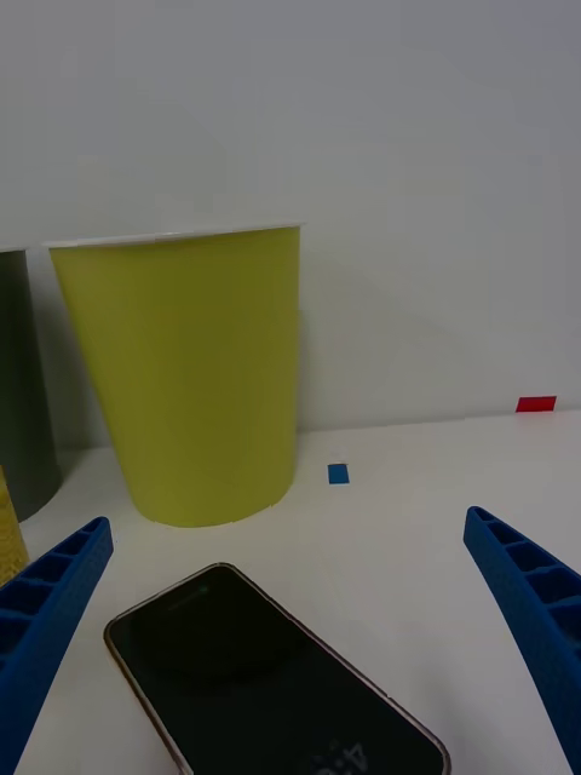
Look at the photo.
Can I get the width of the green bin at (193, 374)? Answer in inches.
About 6.5 in across.

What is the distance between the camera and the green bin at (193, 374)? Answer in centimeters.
34.2 cm, roughly.

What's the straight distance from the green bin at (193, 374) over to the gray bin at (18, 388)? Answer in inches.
Just about 6.6 in.

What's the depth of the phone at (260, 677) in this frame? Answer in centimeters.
About 21.3 cm.

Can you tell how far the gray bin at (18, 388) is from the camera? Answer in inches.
About 15.6 in from the camera.

